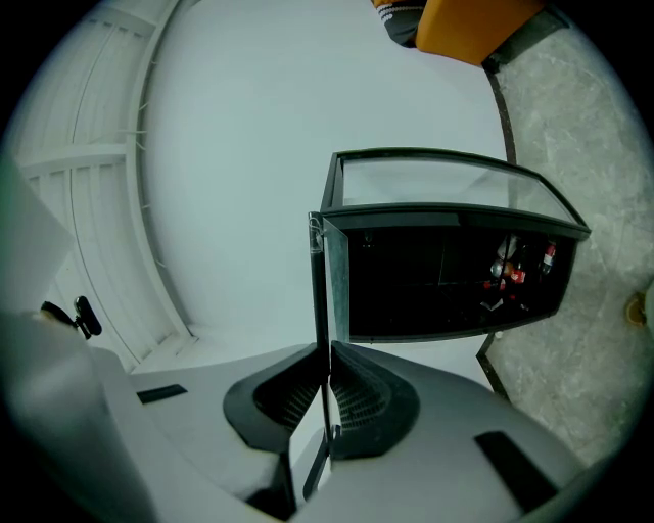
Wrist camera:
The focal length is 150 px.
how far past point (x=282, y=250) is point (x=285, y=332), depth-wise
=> 8.3 in
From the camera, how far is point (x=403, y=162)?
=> 17.2 in
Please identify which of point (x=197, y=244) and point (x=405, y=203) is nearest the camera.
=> Point (x=405, y=203)
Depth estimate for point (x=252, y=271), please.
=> 35.1 in
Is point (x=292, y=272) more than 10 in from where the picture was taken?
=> Yes
